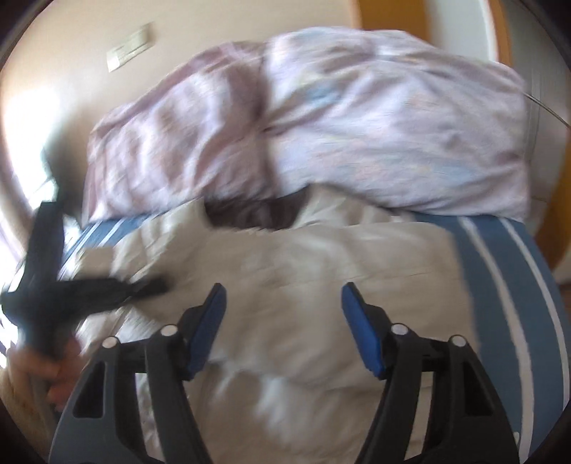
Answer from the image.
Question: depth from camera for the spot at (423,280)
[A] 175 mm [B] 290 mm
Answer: [A] 175 mm

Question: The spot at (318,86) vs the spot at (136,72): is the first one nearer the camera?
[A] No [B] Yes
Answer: [B] Yes

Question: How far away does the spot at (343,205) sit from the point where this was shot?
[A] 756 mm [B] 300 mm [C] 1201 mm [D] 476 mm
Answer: [B] 300 mm

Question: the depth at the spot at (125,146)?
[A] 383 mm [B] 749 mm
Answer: [A] 383 mm

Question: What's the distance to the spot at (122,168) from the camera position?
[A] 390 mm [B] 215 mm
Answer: [A] 390 mm

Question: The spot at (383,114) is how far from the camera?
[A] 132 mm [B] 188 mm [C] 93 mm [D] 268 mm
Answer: [D] 268 mm

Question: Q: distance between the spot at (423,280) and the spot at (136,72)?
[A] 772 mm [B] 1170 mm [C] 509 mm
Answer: [A] 772 mm

